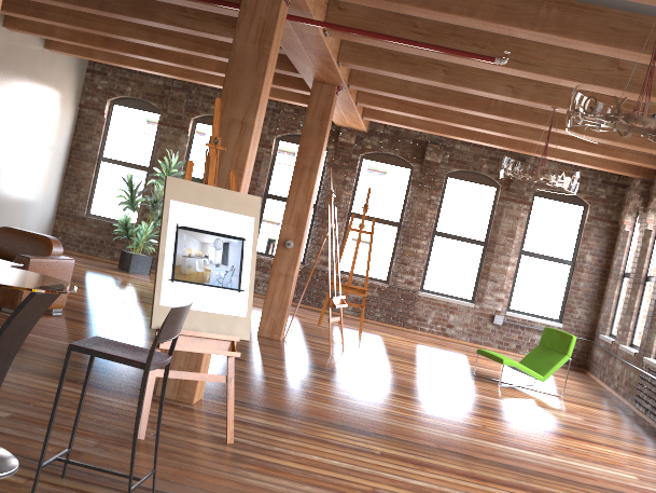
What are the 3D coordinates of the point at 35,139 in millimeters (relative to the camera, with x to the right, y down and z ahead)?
(-4568, -1664, 14998)

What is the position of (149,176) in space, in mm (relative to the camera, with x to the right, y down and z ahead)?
(-3066, -1202, 16455)

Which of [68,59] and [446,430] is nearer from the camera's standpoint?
[446,430]

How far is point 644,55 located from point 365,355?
19.6 feet

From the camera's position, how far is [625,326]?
13.8 m

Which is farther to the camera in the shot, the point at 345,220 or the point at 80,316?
the point at 345,220

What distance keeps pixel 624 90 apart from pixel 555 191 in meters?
5.03

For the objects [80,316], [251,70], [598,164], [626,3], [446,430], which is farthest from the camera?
[598,164]

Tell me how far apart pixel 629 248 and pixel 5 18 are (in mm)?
9926

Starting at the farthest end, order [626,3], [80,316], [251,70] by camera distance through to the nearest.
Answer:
[80,316], [251,70], [626,3]

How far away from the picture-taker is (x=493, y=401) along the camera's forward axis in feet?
33.6

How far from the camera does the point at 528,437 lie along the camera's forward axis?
337 inches

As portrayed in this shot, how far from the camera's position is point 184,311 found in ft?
14.7

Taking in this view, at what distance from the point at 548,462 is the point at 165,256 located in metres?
3.69

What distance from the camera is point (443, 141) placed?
1587 cm

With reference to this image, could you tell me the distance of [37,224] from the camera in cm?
1584

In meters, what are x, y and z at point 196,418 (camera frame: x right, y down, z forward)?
(-0.90, 1.17, 6.55)

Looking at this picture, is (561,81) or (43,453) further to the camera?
(561,81)

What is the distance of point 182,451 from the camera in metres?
5.64

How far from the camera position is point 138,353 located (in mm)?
4503

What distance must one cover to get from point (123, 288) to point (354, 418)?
20.4 ft

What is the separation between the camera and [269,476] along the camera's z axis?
217 inches

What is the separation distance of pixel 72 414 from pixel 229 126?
2290 millimetres
